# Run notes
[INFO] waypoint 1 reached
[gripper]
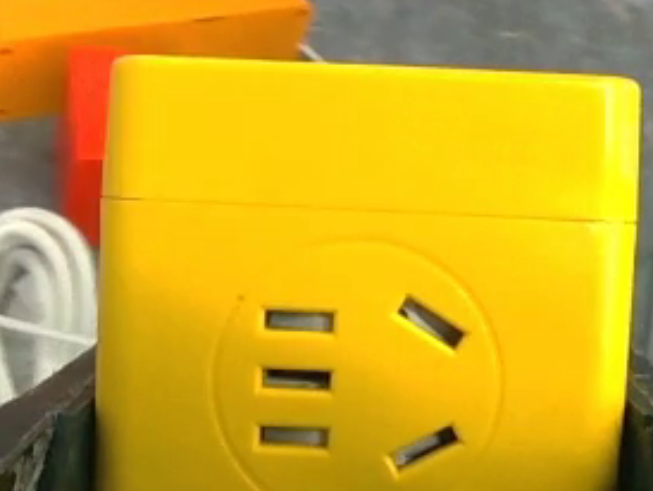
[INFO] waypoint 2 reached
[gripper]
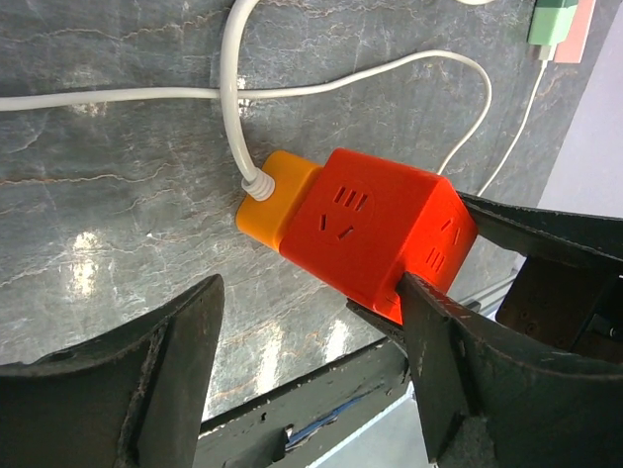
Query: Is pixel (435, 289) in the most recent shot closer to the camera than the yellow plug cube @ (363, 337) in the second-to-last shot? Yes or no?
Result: No.
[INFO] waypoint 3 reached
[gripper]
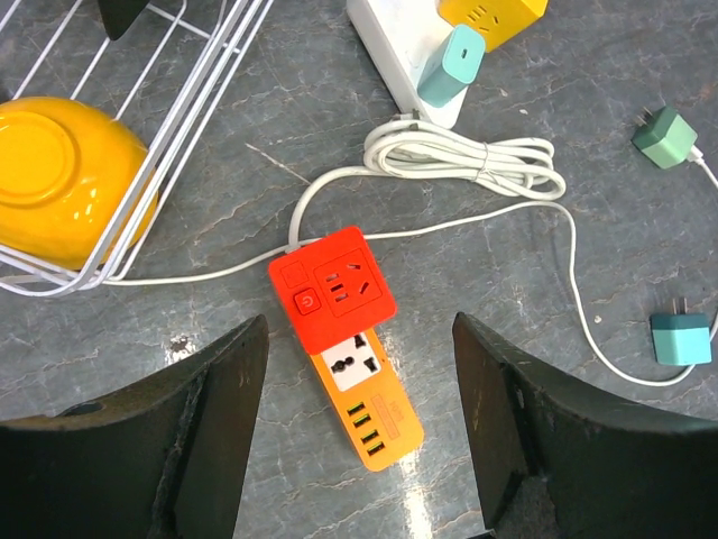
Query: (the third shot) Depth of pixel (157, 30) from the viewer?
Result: 0.338 meters.
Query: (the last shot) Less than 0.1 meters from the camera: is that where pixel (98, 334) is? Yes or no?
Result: No.
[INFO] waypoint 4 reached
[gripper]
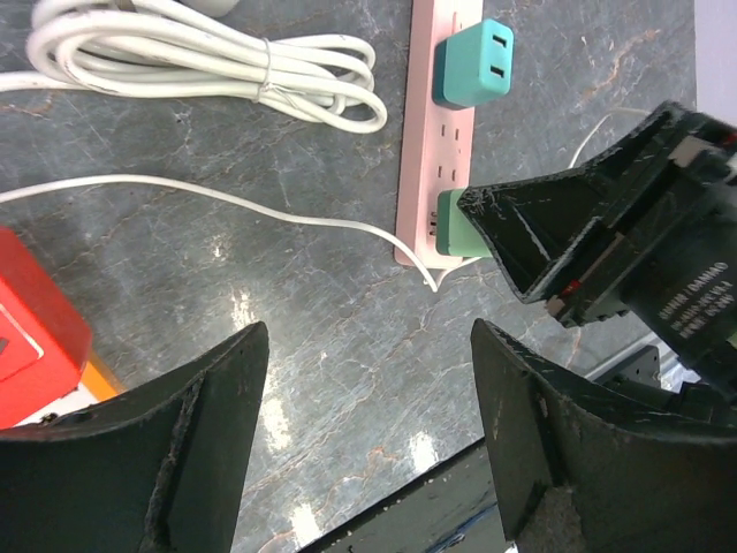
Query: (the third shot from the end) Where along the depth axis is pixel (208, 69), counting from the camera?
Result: 0.165 meters.
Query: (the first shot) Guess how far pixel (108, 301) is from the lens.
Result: 0.103 meters.
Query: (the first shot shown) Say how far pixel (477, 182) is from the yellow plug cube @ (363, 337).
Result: 0.021 meters.
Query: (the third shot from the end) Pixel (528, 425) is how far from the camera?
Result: 0.060 meters.
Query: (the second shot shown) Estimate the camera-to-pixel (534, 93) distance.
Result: 0.418 meters.
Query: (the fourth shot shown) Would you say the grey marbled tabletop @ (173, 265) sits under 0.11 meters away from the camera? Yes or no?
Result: No.
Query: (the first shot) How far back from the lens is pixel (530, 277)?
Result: 0.099 meters.
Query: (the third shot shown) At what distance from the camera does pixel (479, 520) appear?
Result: 0.348 meters.
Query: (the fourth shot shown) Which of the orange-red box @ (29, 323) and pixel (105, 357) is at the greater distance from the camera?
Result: Pixel (105, 357).
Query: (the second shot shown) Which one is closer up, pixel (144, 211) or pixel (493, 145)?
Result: Pixel (144, 211).
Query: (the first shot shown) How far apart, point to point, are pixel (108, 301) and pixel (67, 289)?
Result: 0.243 meters.
